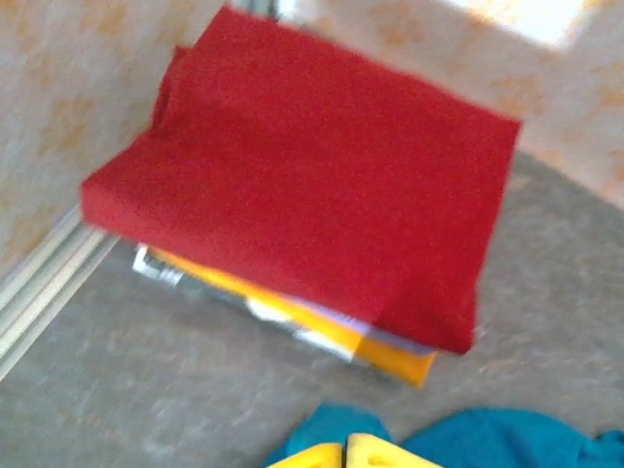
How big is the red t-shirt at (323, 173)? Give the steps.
Real size ≈ 24.3 cm
Opposite edges: (155, 113), (490, 233)
Size in pixels = sqrt((490 - 155)^2 + (233 - 113)^2) = 356 px
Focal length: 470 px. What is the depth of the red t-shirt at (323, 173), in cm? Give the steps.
Distance from the camera = focal length * real size / size in pixels = 470 * 24.3 / 356 = 32.1 cm
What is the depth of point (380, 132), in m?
0.331
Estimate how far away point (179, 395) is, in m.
0.337
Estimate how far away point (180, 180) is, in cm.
29.4
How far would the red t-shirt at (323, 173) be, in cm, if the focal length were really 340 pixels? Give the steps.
Distance from the camera = focal length * real size / size in pixels = 340 * 24.3 / 356 = 23.2 cm
